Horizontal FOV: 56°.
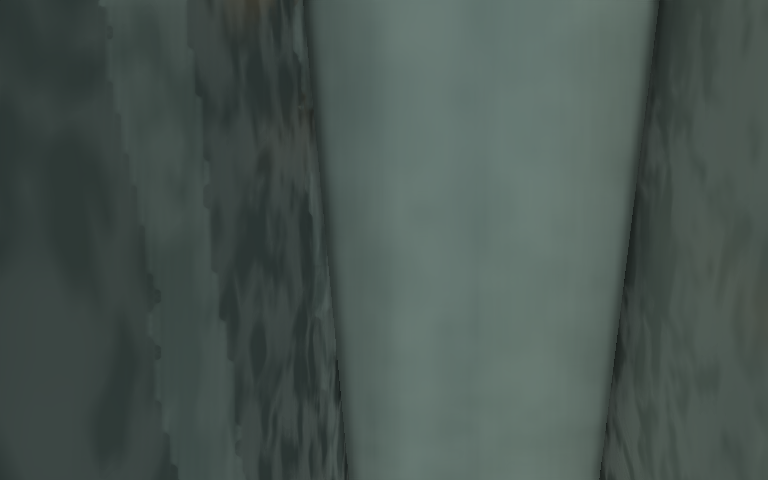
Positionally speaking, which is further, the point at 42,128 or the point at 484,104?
the point at 484,104

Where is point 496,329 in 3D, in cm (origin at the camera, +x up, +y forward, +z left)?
(-5.1, 40.4, -6.4)

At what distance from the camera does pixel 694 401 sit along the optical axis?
27.1 cm

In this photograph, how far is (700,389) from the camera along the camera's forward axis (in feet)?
0.867

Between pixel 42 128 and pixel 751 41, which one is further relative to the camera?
pixel 751 41

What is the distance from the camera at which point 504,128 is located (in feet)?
1.146

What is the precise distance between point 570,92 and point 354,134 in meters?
0.106

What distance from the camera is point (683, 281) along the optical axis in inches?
11.17

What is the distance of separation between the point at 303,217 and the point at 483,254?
10.6cm

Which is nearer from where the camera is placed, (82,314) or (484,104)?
(82,314)

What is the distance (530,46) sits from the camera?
33.0cm

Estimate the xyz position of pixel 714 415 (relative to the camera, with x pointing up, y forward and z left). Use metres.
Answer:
(-0.061, 0.250, -0.116)

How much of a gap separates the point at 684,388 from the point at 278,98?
197 mm

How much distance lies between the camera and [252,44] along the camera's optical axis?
0.247 metres

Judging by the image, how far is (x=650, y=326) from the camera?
0.332 m

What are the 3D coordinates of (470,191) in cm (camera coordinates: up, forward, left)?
(2.5, 36.6, -4.4)

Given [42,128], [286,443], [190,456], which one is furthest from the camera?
[286,443]

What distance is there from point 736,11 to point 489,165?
0.147 m

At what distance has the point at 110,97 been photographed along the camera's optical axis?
0.475ft

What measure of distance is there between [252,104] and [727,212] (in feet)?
0.538

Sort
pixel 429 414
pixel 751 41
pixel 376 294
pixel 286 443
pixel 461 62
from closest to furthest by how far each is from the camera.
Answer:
pixel 751 41 < pixel 286 443 < pixel 461 62 < pixel 376 294 < pixel 429 414

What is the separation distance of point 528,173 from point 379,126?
78mm

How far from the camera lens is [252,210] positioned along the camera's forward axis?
24.6cm
